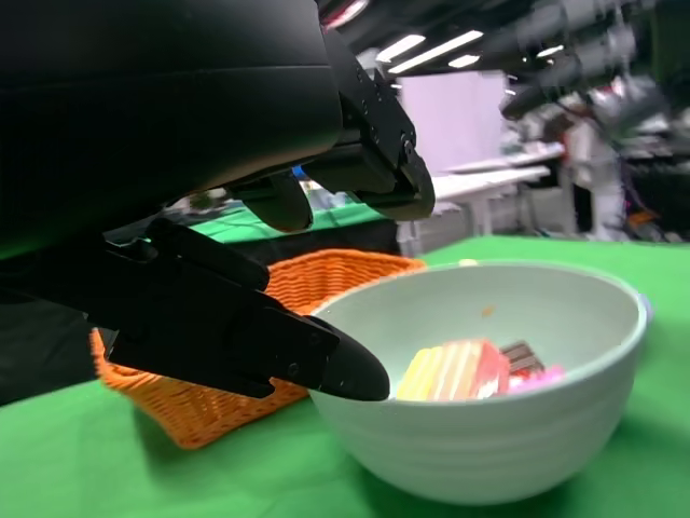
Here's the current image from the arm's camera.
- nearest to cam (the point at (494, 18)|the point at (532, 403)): The point at (532, 403).
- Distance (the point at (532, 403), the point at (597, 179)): 2.68 m.
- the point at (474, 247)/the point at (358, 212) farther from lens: The point at (358, 212).
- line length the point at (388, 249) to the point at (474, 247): 0.44 m.
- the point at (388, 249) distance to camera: 1.21 m.
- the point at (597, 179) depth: 2.43 m.
